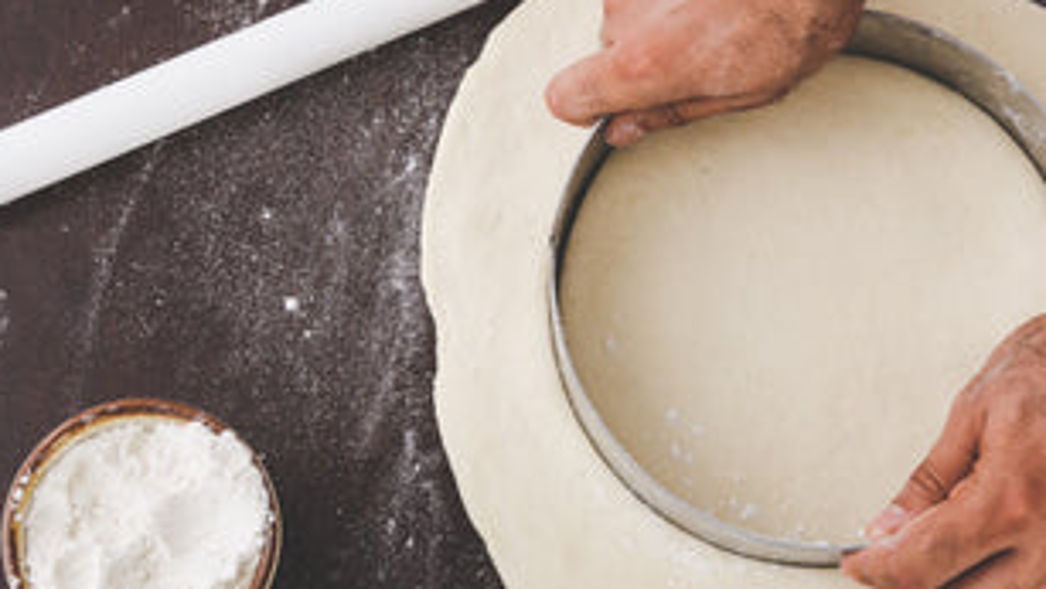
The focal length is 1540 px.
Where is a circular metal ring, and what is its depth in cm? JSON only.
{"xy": [931, 66], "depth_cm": 58.6}
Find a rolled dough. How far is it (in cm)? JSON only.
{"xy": [553, 457], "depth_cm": 57.7}
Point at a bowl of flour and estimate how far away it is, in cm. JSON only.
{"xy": [141, 536], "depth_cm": 53.4}
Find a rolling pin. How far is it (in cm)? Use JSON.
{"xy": [206, 80], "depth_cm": 59.4}
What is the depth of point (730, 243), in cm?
57.6
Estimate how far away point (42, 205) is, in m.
0.608
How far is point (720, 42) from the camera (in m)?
0.561
